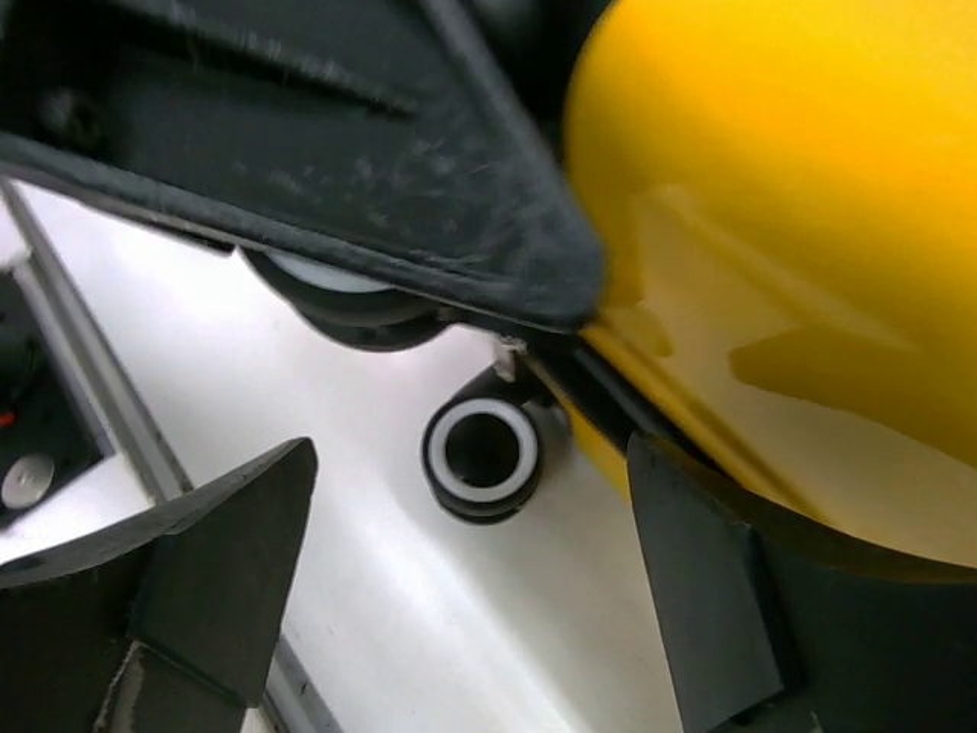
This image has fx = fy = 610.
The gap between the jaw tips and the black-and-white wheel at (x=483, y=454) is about 15.4 centimeters.
